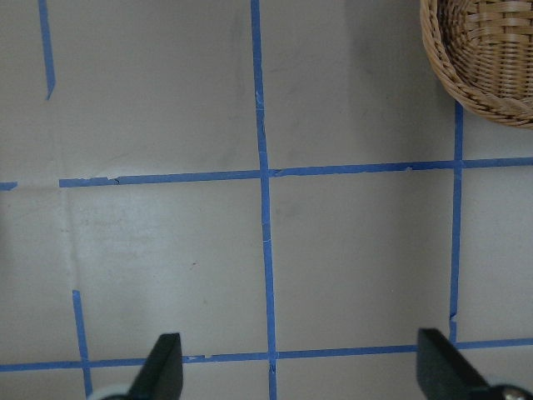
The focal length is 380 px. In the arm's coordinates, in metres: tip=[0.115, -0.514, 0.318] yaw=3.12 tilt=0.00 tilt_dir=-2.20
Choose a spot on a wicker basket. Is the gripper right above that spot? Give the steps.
Wicker basket: pixel (478, 41)
Where the gripper would land: (278, 223)
Gap right in the picture ≈ 0.232 m
Gap up in the picture ≈ 0.209 m
Picture right, in the arm's axes = (cos(yaw), sin(yaw)) = (cos(3.12), sin(3.12)) = (-1.000, 0.022)
Picture up, in the arm's axes = (-sin(yaw), cos(yaw)) = (-0.022, -1.000)
Move = gap right × picture right + gap up × picture up = 0.232 × (-1.000, 0.022) + 0.209 × (-0.022, -1.000) = (-0.237, -0.204) m
Target = tip + move = (0.115, -0.514) + (-0.237, -0.204) = (-0.122, -0.718) m
Length of the move = √((-0.237)² + (-0.204)²) = 0.313 m
Lined up (within 0.02 m)? 0.313 ≥ 0.02, so no
